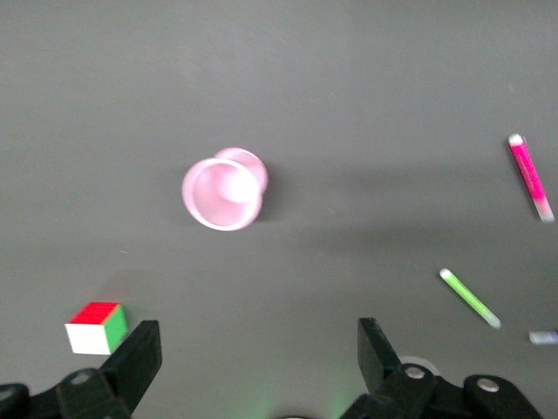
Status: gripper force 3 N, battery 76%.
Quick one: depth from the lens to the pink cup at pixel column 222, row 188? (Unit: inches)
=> 19.6 inches
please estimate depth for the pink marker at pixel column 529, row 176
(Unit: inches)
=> 17.7 inches
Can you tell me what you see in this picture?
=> I see a grey surface with a pink cup, a cube with red, white and green faces, a pink marker, a green marker and a pale object at the right edge, with black gripper parts at the bottom.
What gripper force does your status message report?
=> The gripper force is 3 N.
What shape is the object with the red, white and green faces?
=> A cube.
